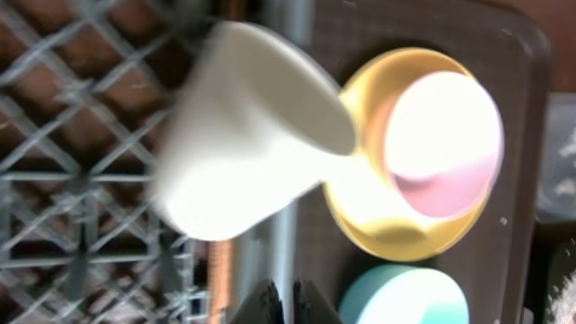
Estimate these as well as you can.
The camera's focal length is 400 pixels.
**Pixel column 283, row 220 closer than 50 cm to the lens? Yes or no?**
yes

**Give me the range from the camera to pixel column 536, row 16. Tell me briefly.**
Pixel column 536, row 16 is at a depth of 41.4 cm.

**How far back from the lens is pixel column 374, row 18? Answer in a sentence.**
The distance between the lens and pixel column 374, row 18 is 33.8 cm.

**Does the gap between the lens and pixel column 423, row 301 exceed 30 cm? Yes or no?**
yes

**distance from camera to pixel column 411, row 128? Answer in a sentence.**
The z-distance from the camera to pixel column 411, row 128 is 34.3 cm.

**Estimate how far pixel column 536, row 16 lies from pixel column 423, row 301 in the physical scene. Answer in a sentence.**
In the real scene, pixel column 423, row 301 and pixel column 536, row 16 are separated by 31.7 cm, point to point.

